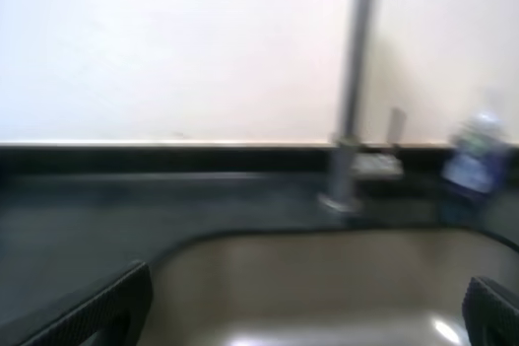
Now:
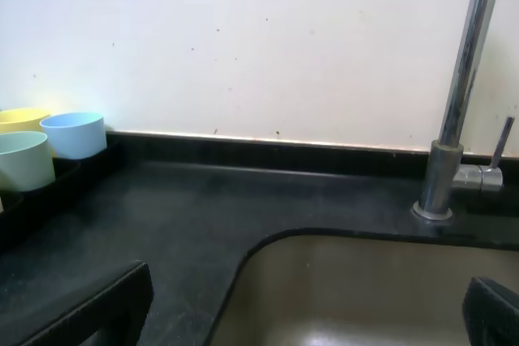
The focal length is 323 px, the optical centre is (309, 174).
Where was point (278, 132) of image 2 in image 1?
[182, 134]
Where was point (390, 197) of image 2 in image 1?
[301, 192]
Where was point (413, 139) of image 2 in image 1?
[318, 134]
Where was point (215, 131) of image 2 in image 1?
[106, 137]
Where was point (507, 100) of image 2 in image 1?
[399, 94]
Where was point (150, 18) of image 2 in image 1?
out of view
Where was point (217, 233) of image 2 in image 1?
[115, 249]
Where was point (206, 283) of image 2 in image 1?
hidden
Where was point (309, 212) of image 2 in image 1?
[220, 215]
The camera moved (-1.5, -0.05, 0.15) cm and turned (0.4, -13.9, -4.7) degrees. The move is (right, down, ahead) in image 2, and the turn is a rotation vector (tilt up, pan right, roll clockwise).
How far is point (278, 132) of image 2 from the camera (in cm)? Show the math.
Match in image 1: (182, 134)
Lens distortion: small
With the camera's turn undone = (182, 134) rotated by (-0.4, 13.9, 4.7) degrees = (269, 132)
Parallax in x = 269 - 278 = -9 px, too small to triangulate
Estimated depth: about 51.4 cm
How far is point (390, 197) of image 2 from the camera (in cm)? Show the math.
Match in image 1: (301, 192)
Lens distortion: small
With the camera's turn undone = (301, 192) rotated by (-0.4, 13.9, 4.7) degrees = (379, 197)
Parallax in x = 379 - 390 = -11 px
Pixels from centre = 379 - 309 = 70 px
Depth = (focal length * move right - pixels from centre * move ahead) / parallax = (323 * (-1.5) - 70 * 0.15) / (-11) = (-484.5 - 10.5) / (-11) = -495 / (-11) = 45.0 cm
